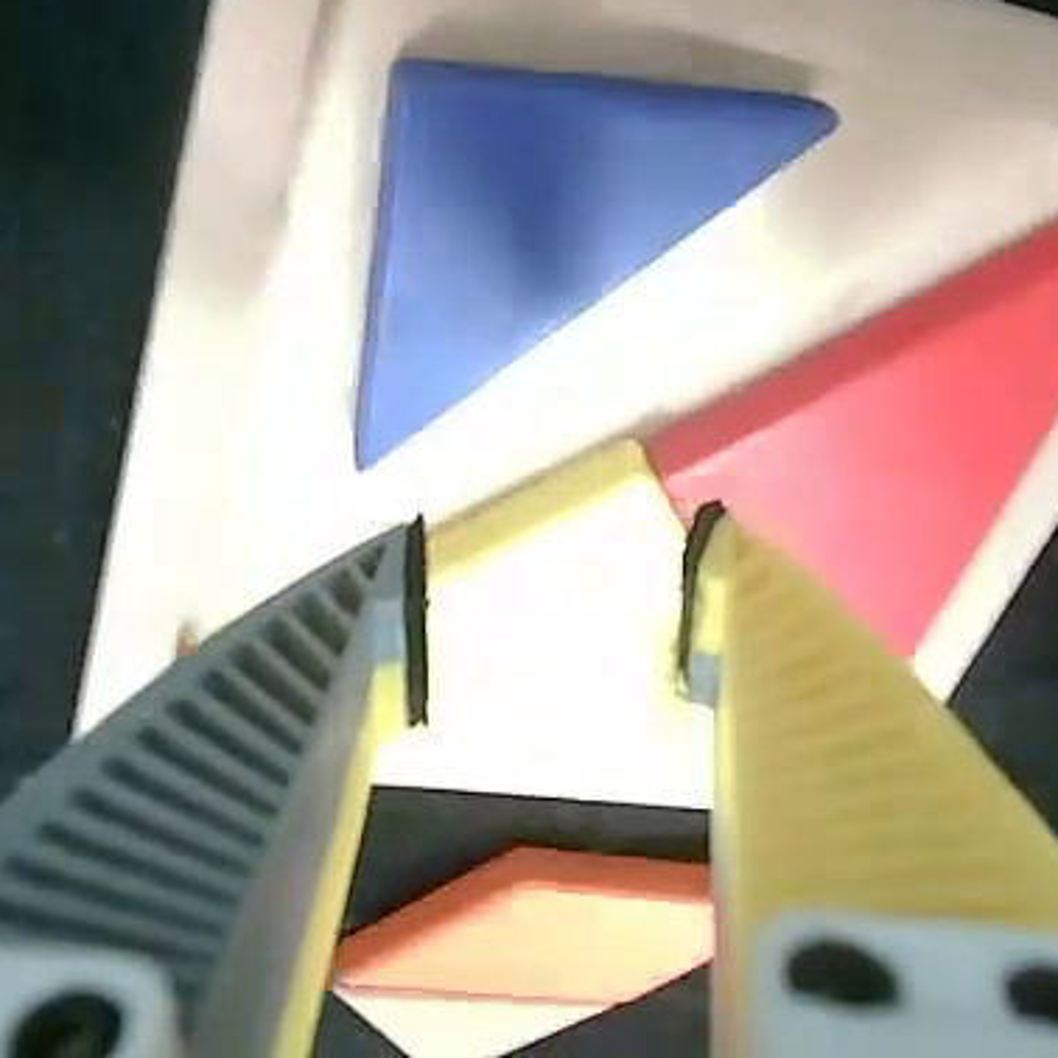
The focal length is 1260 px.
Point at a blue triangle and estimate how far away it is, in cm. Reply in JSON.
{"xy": [513, 219], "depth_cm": 14.7}
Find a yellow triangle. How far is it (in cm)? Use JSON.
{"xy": [541, 513], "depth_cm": 17.0}
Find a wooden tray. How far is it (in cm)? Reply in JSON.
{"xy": [219, 275], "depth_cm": 14.9}
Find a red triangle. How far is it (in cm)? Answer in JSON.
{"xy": [933, 418], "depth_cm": 17.3}
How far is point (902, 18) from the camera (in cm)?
14.6
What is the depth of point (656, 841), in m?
0.209
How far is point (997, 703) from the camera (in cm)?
20.6
